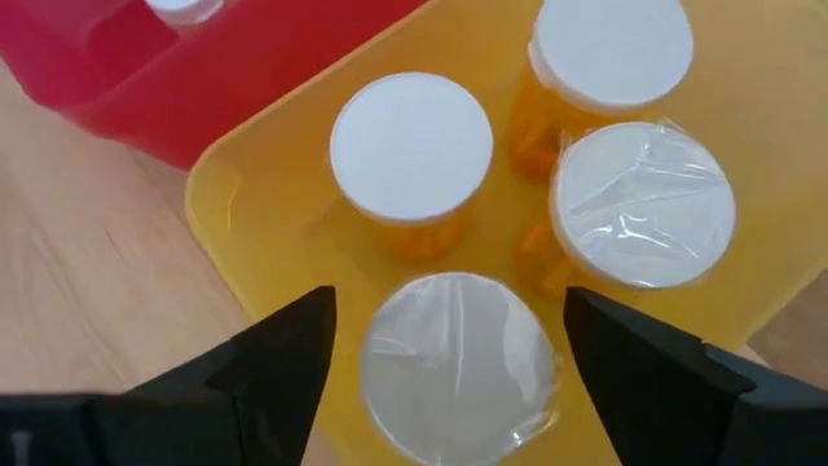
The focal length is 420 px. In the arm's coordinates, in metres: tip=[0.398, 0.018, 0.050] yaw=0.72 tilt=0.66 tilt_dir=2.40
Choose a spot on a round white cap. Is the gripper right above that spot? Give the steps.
Round white cap: at (458, 366)
Where the gripper would land: (453, 305)
Offset right in the image ≈ 0.000 m
Offset up in the image ≈ -0.015 m
Image right, in the arm's axes = (cos(yaw), sin(yaw)) = (cos(0.72), sin(0.72)) = (0.752, 0.659)
Image up, in the arm's axes = (-sin(yaw), cos(yaw)) = (-0.659, 0.752)
Move = offset right * image right + offset up * image up = 0.000 * (0.752, 0.659) + (-0.015) * (-0.659, 0.752) = (0.010, -0.011) m
New position = tip + move = (0.398, 0.018) + (0.010, -0.011) = (0.408, 0.007) m
Distance to move = sqrt(0.010^2 + (-0.011)^2) = 0.015 m
Lined up (within 0.02 m)? 0.015 < 0.02, so yes
